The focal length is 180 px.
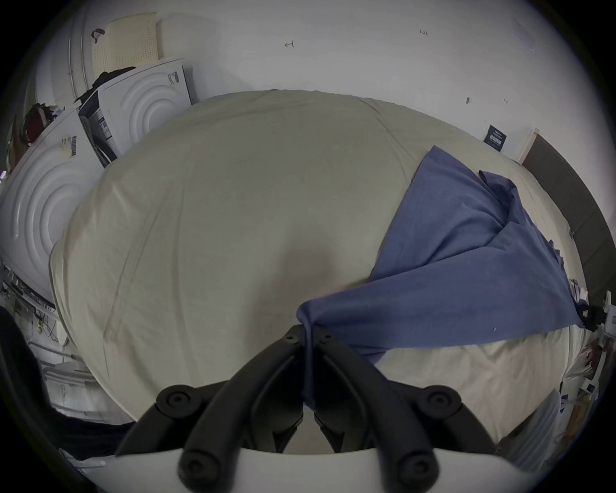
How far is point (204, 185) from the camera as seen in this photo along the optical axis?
0.229 meters

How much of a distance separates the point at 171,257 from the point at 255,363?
0.170 meters

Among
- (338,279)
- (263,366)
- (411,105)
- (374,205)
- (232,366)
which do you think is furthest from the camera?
(411,105)

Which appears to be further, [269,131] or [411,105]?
[411,105]

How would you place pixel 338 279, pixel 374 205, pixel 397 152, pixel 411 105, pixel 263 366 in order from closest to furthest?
pixel 263 366 → pixel 338 279 → pixel 374 205 → pixel 397 152 → pixel 411 105

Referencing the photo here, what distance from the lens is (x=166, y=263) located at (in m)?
0.163

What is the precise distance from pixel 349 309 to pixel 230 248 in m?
0.128

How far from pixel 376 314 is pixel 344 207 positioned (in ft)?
0.419

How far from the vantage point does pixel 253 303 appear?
0.484 feet

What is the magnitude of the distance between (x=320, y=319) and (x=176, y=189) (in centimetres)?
27.8

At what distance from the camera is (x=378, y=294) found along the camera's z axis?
12.7cm

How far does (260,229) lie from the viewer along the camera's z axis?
0.188m

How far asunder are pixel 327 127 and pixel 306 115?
10.3 centimetres

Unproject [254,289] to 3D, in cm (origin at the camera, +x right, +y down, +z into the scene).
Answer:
(-4.8, 3.7, 15.4)

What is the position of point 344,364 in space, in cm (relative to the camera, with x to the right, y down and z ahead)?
(1.5, 4.9, 6.5)

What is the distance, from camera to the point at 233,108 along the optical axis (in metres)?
0.464

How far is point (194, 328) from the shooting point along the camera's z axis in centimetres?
13.2

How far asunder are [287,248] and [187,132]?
489 millimetres

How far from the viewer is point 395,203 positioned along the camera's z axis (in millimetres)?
212

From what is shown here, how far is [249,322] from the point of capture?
139mm

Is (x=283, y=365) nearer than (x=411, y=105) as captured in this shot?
Yes

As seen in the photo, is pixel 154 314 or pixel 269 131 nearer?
pixel 154 314

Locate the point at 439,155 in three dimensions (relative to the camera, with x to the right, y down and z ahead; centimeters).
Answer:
(27.7, -19.5, 28.8)
